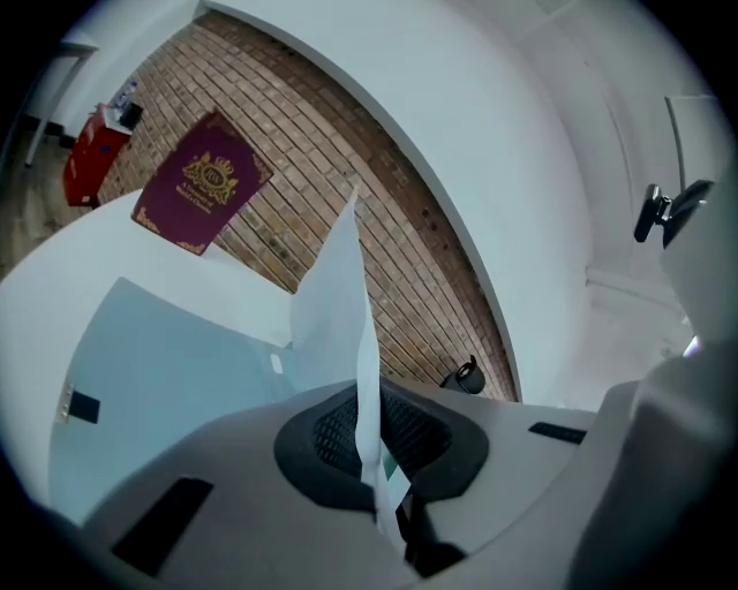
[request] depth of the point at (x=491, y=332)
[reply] around 103.6 centimetres
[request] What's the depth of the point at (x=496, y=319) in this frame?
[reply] around 92.3 centimetres
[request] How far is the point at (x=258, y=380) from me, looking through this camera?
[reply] around 21.0 centimetres
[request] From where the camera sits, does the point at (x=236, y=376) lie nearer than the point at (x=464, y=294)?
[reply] yes
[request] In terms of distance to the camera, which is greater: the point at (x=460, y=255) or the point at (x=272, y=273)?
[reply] the point at (x=460, y=255)
